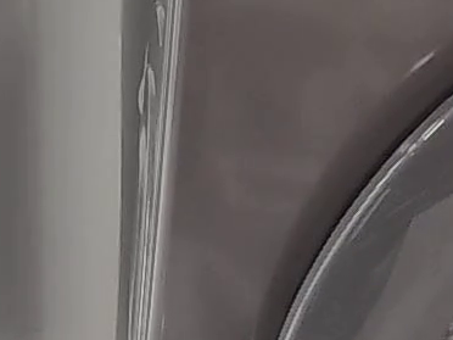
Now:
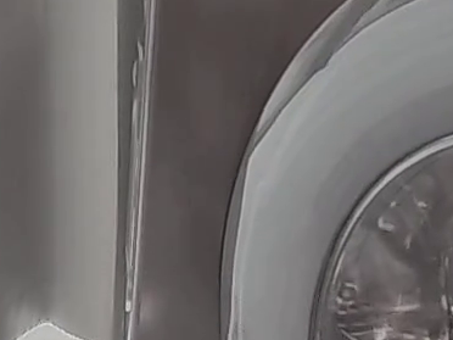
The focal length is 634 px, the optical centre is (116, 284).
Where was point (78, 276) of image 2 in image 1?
[72, 325]
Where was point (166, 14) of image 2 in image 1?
[194, 38]
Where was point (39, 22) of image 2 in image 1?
[25, 32]
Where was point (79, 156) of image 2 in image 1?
[73, 192]
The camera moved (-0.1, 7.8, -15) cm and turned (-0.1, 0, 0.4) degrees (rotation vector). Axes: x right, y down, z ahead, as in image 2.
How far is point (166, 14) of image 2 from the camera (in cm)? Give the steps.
In image 1: (194, 38)
Lens distortion: too large to triangulate
Estimated depth ≈ 41.2 cm
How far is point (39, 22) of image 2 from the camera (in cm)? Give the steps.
In image 1: (25, 32)
Lens distortion: too large to triangulate
Estimated depth ≈ 91.2 cm
